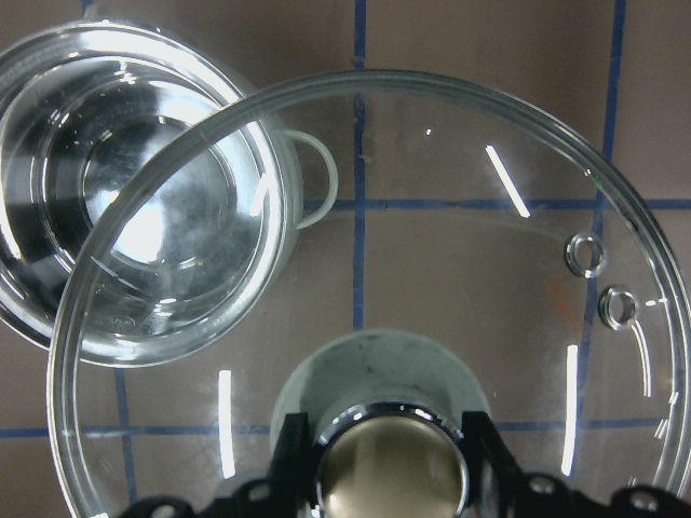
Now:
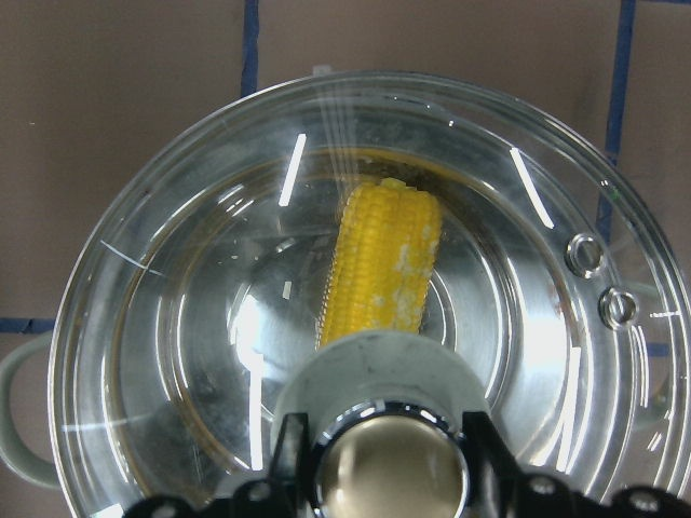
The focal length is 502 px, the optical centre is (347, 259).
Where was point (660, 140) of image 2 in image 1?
[394, 45]
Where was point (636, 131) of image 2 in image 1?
[375, 38]
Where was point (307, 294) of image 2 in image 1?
[132, 167]
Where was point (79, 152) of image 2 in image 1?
out of view
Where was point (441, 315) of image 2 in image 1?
[223, 176]
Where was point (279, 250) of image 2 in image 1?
[106, 136]
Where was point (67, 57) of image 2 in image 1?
out of view
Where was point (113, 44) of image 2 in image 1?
out of view
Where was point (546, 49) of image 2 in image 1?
out of view
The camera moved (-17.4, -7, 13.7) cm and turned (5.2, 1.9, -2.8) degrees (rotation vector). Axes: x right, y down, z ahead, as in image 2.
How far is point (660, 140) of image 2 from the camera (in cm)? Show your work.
Same point in image 1: (394, 45)
Lens distortion: small
With the camera's turn undone = (394, 45) rotated by (-5.2, -1.9, 2.8) degrees = (385, 99)
Shift in x = 385 - 660 = -275 px
Pixels from centre = 385 - 347 = 38 px
Depth = (focal length * move right - pixels from centre * move ahead) / shift = (502 * (-17.4) - 38 * 13.7) / (-275) = (-8734.8 - 520.6) / (-275) = -9255.4 / (-275) = 33.7 cm
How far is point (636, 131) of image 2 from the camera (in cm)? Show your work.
Same point in image 1: (375, 38)
Lens distortion: small
With the camera's turn undone = (375, 38) rotated by (-5.2, -1.9, 2.8) degrees = (367, 92)
Shift in x = 367 - 636 = -269 px
Pixels from centre = 367 - 347 = 20 px
Depth = (focal length * move right - pixels from centre * move ahead) / shift = (502 * (-17.4) - 20 * 13.7) / (-269) = (-8734.8 - 274) / (-269) = -9008.8 / (-269) = 33.5 cm
